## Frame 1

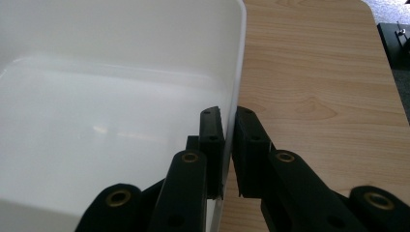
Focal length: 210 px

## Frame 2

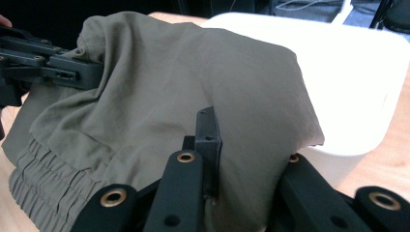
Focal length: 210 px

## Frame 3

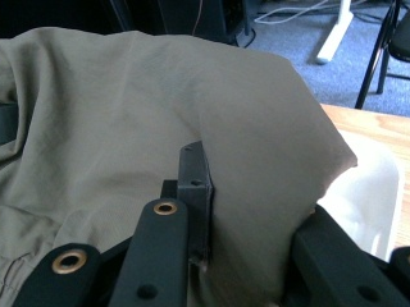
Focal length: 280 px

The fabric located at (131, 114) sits 15.6 centimetres from the camera.
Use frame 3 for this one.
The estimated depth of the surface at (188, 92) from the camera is 11.8 centimetres.
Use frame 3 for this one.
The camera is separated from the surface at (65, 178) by 15.9 centimetres.
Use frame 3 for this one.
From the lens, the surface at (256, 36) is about 176.5 centimetres away.
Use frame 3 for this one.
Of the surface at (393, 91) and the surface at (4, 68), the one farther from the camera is the surface at (393, 91).
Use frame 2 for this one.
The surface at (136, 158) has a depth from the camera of 13.8 centimetres.
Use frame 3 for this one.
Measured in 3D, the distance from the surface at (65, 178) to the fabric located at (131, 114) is 5.4 centimetres.
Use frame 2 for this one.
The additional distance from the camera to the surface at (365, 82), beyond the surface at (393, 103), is 10.9 centimetres.
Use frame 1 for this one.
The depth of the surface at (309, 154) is 18.1 centimetres.
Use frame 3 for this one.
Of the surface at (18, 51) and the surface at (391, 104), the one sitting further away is the surface at (391, 104).
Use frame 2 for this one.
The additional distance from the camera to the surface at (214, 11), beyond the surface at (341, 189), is 138.2 centimetres.
